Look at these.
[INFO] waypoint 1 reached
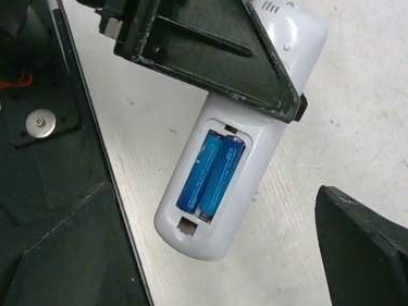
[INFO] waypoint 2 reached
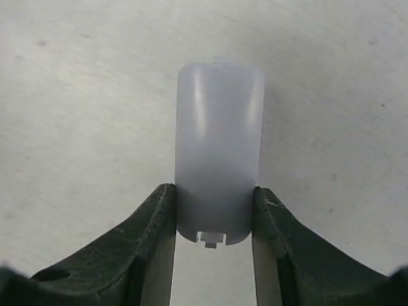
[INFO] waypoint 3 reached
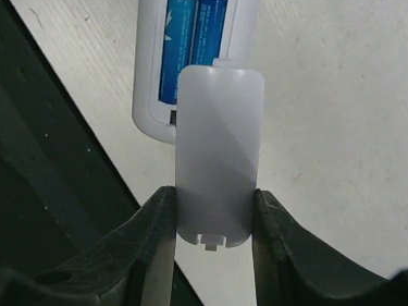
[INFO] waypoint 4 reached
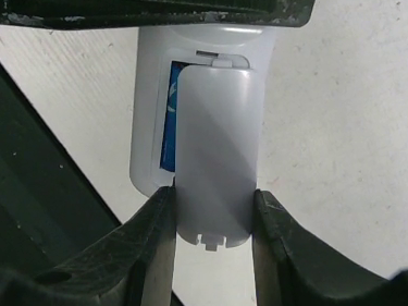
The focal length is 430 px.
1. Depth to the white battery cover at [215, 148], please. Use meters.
Around 0.140 meters
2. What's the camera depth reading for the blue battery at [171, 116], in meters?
Around 0.145 meters
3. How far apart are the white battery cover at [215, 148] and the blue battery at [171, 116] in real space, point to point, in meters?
Around 0.019 meters
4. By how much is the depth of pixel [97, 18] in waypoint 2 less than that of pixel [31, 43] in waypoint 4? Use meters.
0.115 meters
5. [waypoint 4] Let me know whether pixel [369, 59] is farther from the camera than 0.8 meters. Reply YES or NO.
NO
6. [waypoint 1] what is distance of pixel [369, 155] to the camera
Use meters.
Around 0.401 meters
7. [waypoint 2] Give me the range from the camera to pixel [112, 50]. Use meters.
Around 0.187 meters
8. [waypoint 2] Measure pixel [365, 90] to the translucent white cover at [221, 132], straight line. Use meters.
Around 0.084 meters
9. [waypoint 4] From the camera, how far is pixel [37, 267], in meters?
Around 0.367 meters
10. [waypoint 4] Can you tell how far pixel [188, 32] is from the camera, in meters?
Around 0.129 meters
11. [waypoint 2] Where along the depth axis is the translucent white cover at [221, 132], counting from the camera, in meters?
Around 0.139 meters
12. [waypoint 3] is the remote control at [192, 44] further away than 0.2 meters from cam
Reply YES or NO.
NO
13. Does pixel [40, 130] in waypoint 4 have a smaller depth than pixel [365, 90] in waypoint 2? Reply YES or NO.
NO
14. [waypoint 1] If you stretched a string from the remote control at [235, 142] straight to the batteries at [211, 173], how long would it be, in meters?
Around 0.021 meters
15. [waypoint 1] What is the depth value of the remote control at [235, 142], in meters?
Around 0.220 meters
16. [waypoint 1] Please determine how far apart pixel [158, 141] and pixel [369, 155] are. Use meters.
Around 0.202 meters
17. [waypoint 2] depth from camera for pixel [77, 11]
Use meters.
Around 0.182 meters
